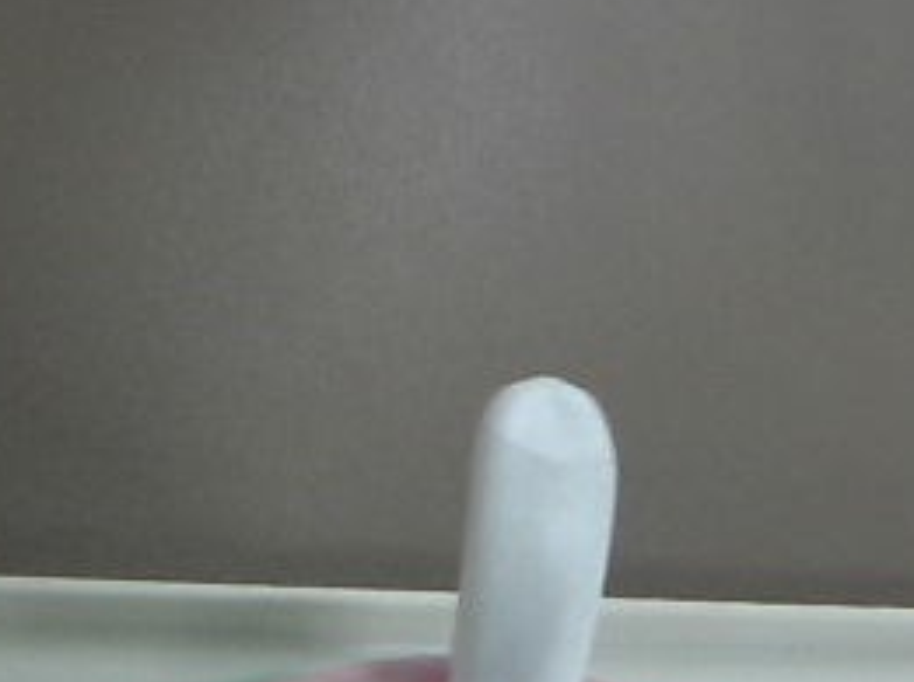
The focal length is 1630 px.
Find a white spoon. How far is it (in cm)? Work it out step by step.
Position in the image: (541, 505)
Endpoints: (452, 659), (584, 675)
Size in pixels = sqrt((584 - 452)**2 + (675 - 659)**2) = 133 px
Physical size ~ 1.5 cm
Depth = focal length * physical size / size in pixels = 1630 * 1.5 / 133 = 18.4 cm
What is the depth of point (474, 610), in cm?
18.3
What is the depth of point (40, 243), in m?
0.309
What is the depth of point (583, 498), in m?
0.180
